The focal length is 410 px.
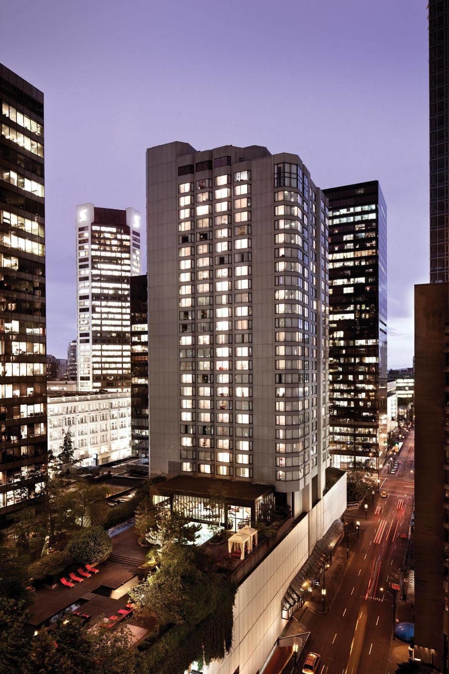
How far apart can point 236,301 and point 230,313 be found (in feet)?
7.46

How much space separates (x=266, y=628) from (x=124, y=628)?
87.3 feet

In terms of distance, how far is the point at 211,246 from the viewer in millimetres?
72062

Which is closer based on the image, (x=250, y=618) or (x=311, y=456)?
(x=250, y=618)

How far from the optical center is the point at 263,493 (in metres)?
61.8

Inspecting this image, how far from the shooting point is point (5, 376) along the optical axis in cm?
6762

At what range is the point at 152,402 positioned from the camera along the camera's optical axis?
7600 cm

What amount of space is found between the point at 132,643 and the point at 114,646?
5834 mm

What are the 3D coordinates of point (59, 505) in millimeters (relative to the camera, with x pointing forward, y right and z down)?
(51812, -20663, 21062)

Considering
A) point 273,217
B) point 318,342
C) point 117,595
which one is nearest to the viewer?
point 117,595

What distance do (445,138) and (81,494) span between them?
7747 centimetres

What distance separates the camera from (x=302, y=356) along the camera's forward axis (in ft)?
226

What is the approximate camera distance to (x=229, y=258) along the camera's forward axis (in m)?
70.6

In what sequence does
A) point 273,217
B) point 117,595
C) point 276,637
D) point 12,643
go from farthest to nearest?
1. point 273,217
2. point 276,637
3. point 117,595
4. point 12,643

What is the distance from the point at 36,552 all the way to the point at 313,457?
150 feet

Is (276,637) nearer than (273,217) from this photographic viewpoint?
Yes

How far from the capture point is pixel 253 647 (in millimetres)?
48469

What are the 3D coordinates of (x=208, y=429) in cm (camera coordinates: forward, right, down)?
(7056, -274, 1579)

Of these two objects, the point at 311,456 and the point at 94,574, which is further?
the point at 311,456

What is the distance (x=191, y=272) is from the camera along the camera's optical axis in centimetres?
7338

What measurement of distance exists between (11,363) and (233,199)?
152ft

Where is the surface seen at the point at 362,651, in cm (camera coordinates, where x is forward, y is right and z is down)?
(5381, 1791, 4090)

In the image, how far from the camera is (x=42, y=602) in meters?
39.9
